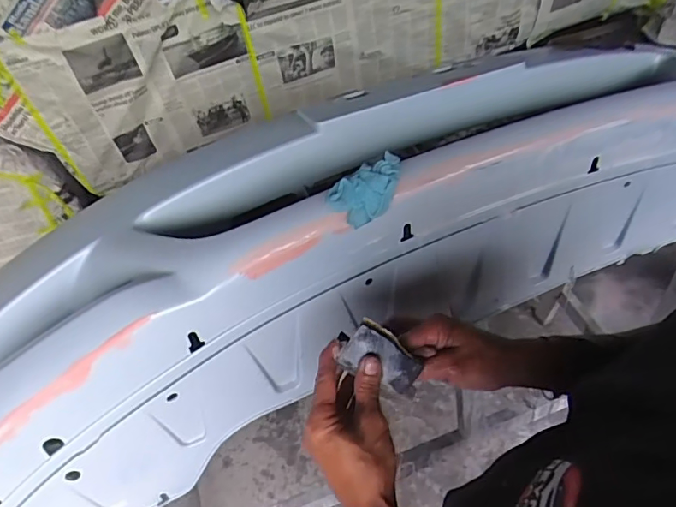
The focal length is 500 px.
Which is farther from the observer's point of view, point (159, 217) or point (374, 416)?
point (159, 217)

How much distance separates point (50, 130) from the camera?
147.3cm

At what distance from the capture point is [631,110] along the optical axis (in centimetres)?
60.3

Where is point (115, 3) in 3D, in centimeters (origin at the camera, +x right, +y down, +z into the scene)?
(-60.2, -67.4, 133.9)

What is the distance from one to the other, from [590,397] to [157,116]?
56.84 inches

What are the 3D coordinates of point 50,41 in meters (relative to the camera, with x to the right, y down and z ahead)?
(-0.769, -0.566, 1.325)

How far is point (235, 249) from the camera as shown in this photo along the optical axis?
20.95 inches

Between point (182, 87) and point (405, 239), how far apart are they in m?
1.175

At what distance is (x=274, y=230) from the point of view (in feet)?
1.741

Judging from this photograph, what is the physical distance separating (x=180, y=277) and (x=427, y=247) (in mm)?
282

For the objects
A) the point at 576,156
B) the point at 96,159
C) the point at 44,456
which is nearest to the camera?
the point at 44,456

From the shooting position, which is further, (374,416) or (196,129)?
(196,129)

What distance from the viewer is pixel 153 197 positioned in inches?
30.67

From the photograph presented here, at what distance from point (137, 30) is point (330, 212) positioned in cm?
115.7

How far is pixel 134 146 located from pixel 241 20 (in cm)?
51.1

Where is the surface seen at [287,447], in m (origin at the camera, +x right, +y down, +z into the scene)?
(-0.145, 0.562, 1.439)

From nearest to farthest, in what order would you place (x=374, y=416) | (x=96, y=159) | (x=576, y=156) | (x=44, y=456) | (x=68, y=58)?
(x=374, y=416), (x=44, y=456), (x=576, y=156), (x=68, y=58), (x=96, y=159)

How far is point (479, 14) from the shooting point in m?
1.543

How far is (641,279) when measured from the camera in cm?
159.2

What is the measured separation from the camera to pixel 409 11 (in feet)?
4.780

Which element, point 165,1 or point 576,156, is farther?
point 165,1

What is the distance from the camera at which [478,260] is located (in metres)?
0.634

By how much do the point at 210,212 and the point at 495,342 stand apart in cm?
40.6
